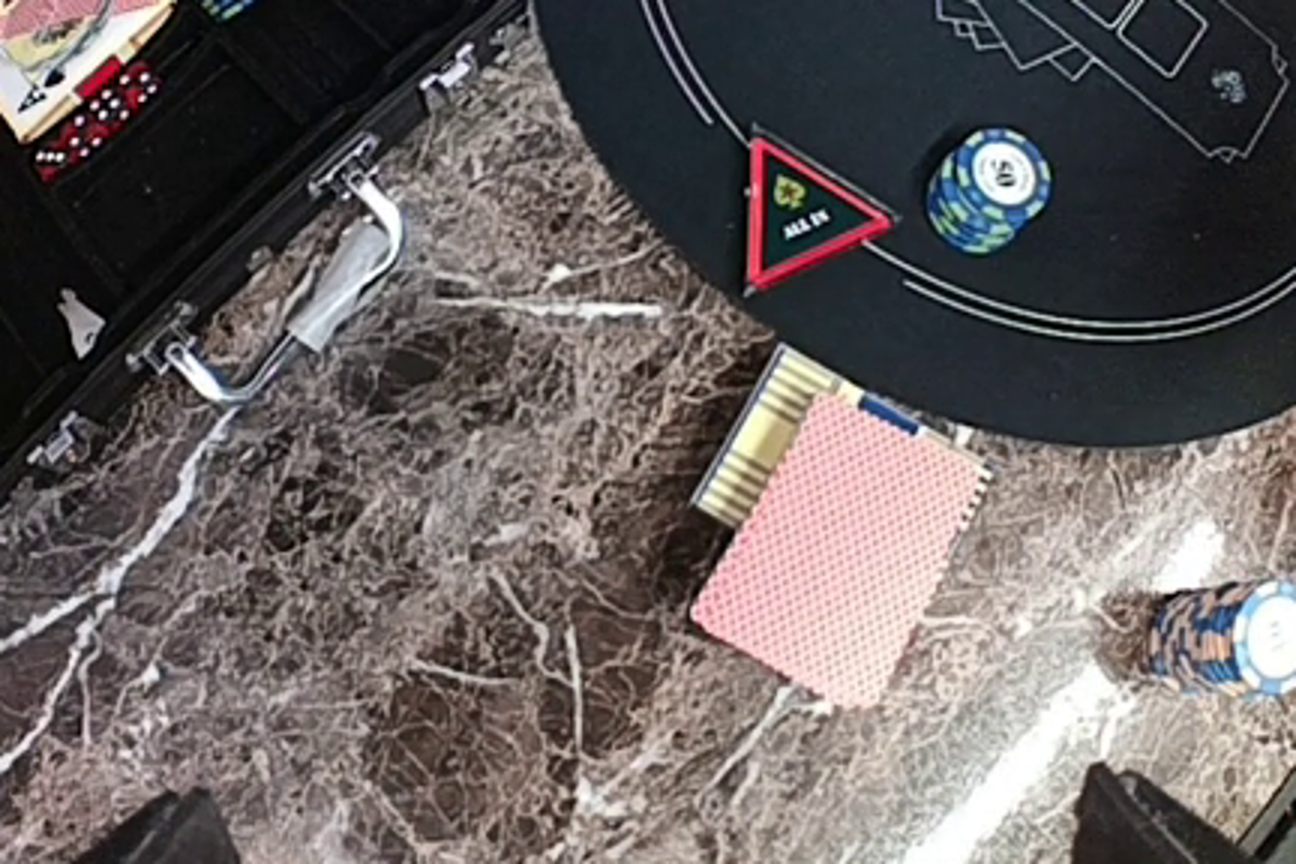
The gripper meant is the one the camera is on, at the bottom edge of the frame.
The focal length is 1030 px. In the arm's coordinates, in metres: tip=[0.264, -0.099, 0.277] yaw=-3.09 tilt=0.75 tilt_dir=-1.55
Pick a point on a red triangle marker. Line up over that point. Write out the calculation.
Red triangle marker: pixel (811, 217)
Where the gripper would land: (625, 708)
Gap right in the picture: about 0.073 m
Gap up in the picture: about 0.180 m
Picture right, in the arm's axes = (cos(yaw), sin(yaw)) = (cos(-3.09), sin(-3.09)) = (-0.999, -0.052)
Picture up, in the arm's axes = (-sin(yaw), cos(yaw)) = (0.052, -0.999)
Move = gap right * picture right + gap up * picture up = 0.073 * (-0.999, -0.052) + 0.180 * (0.052, -0.999) = (-0.064, -0.184) m
Target = tip + move = (0.264, -0.099) + (-0.064, -0.184) = (0.200, -0.283) m
Length of the move = sqrt((-0.064)^2 + (-0.184)^2) = 0.195 m
Lined up to begin with (within 0.02 m)? 0.195 >= 0.02, so no
